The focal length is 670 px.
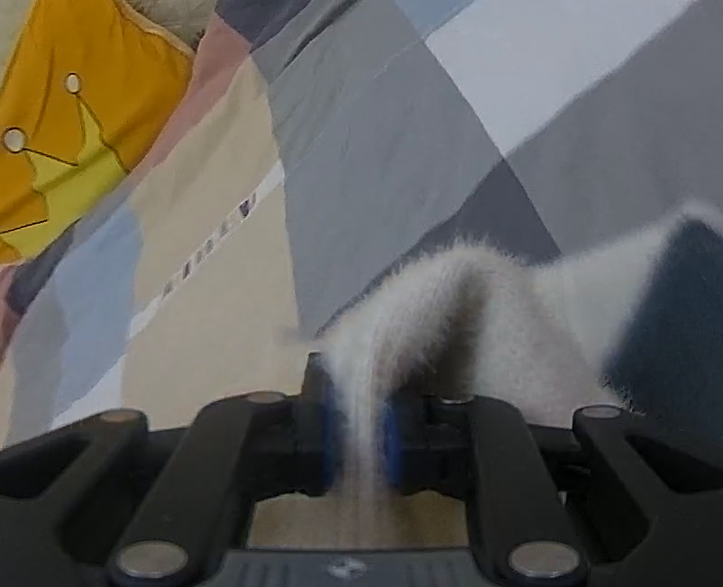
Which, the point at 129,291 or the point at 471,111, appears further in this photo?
the point at 129,291

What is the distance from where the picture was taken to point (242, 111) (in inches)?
27.67

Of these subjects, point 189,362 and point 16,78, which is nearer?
point 189,362

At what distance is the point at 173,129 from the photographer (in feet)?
2.656

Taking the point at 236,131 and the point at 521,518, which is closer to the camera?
the point at 521,518

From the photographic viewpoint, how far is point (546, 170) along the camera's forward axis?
33.0 centimetres

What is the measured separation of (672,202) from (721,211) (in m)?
0.026

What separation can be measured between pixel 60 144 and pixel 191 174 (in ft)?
1.260

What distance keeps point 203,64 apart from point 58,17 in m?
0.313

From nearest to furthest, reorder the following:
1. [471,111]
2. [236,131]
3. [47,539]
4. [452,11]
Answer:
[47,539] < [471,111] < [452,11] < [236,131]

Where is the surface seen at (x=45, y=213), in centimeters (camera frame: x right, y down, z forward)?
(-52.1, -12.1, 100.9)

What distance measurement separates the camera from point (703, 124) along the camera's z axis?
10.60 inches

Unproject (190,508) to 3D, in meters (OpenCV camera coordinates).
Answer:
(-0.019, 0.024, 0.070)

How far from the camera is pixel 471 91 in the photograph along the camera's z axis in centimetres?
41.5

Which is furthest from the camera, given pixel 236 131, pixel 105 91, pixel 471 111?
pixel 105 91

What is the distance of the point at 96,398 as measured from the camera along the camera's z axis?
63.0 cm

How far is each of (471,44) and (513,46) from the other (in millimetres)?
45

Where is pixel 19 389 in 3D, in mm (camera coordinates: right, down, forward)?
(-478, 147, 848)

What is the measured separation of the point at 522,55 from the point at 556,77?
4.5 centimetres

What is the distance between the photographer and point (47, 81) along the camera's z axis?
94.3 centimetres

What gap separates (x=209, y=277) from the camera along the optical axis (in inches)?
22.22

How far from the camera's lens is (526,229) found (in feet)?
1.050

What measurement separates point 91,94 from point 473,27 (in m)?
0.707
